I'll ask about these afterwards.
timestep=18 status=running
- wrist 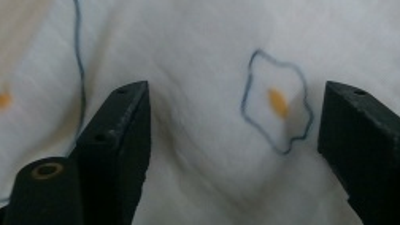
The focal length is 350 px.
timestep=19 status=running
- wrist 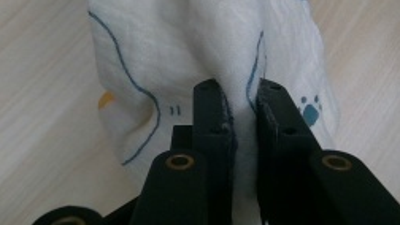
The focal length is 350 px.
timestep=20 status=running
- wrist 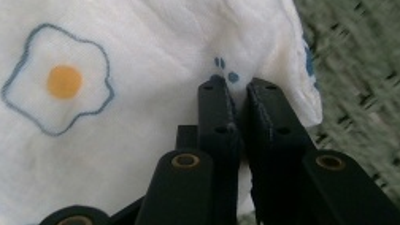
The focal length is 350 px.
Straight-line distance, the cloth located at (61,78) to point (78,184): 3.8 cm.
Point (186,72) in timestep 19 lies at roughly 11.4 cm from the camera.
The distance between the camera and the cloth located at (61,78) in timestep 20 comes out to 10.2 cm.
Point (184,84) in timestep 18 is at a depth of 12.0 cm.
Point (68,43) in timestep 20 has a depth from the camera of 9.8 cm.
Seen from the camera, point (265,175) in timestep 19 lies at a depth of 8.6 cm.
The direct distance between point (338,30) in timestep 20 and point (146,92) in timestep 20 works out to 6.9 cm.
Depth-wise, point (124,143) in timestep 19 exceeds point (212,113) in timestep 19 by 6.3 cm.
